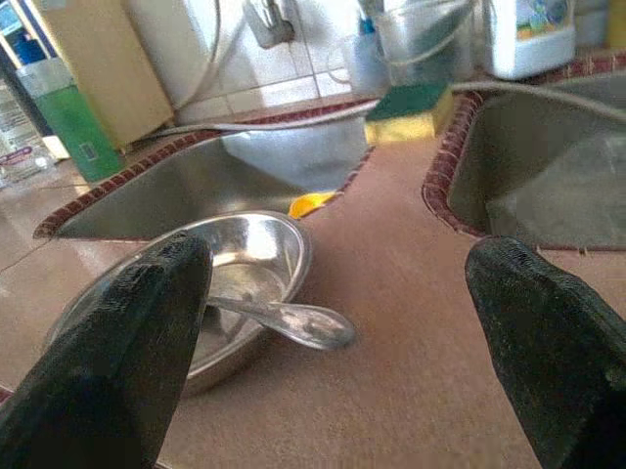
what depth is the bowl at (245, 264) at It's roughly 253 millimetres from the lens.
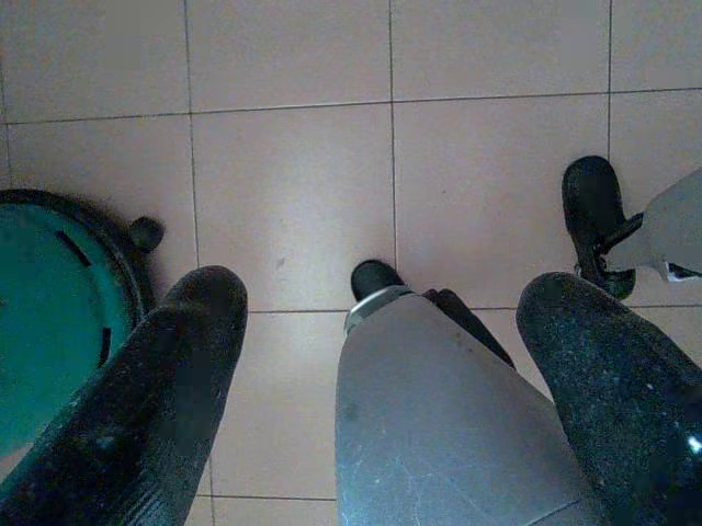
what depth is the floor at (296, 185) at It's roughly 617 millimetres from the lens.
